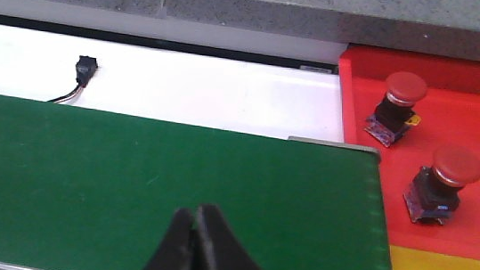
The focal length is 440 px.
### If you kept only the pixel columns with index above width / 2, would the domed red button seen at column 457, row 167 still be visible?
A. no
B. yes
B.

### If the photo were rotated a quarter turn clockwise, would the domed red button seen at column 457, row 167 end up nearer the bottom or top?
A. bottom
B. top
A.

